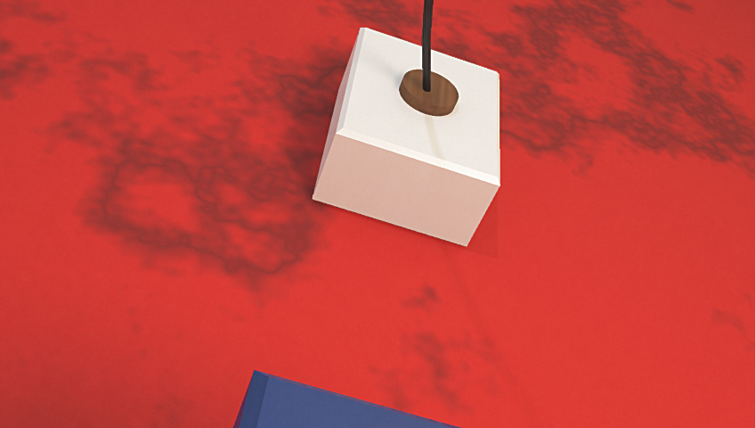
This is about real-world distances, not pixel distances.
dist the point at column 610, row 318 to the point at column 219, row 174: 17 centimetres
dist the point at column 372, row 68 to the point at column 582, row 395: 15 centimetres
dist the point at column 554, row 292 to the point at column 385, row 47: 12 centimetres
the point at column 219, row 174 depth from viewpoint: 34 centimetres
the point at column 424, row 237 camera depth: 35 centimetres
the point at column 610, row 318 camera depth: 35 centimetres
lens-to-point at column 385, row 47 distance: 37 centimetres
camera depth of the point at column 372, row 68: 36 centimetres
